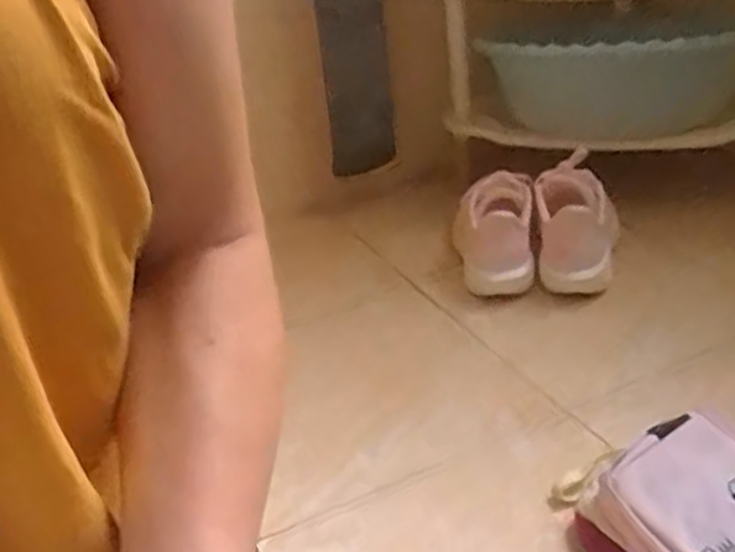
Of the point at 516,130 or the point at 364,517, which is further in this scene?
the point at 516,130

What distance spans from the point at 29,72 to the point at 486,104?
0.923 m

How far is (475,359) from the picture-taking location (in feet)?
2.616

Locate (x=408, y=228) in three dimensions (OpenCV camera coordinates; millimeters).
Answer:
(59, -68, 1095)

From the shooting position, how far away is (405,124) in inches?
44.14

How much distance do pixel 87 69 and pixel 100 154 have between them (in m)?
0.027

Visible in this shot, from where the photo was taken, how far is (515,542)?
56.9 centimetres

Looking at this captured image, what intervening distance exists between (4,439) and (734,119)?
98.1cm

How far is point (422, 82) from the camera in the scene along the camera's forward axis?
3.598 feet

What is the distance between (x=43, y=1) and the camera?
0.204m

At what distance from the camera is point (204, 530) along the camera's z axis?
29.8cm

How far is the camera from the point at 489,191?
926 mm

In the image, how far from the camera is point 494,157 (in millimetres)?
1065

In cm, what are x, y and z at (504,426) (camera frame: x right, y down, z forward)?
(12.4, 13.7, 69.8)

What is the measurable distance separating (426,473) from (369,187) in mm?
579

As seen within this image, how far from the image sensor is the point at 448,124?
1.098 meters

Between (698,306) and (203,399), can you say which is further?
(698,306)

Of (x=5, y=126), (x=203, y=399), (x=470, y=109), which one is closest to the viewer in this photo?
(x=5, y=126)

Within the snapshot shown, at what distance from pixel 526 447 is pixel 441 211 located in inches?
19.17

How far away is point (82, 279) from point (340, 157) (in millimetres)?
900

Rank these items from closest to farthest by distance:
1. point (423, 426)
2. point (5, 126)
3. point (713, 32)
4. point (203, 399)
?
point (5, 126)
point (203, 399)
point (423, 426)
point (713, 32)

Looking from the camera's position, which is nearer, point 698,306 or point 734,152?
point 698,306

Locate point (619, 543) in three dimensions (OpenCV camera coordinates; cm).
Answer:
(17.0, 18.1, 51.8)
